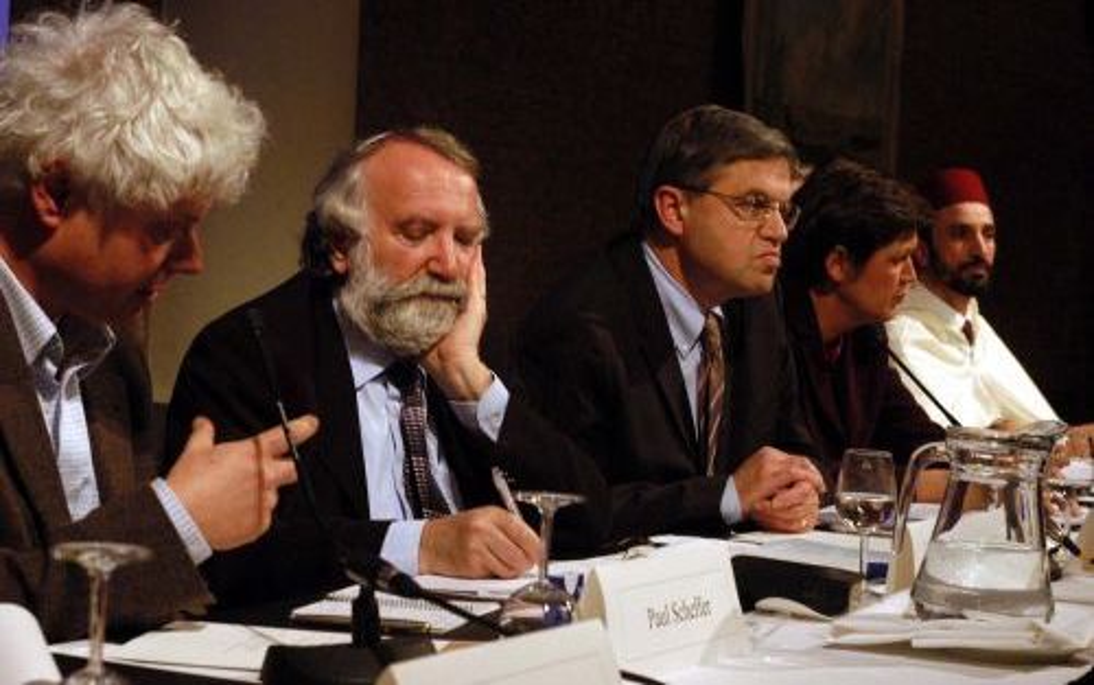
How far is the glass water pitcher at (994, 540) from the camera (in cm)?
355.6
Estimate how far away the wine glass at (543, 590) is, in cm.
342.5
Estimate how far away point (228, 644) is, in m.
3.378
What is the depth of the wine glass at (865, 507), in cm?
378.2
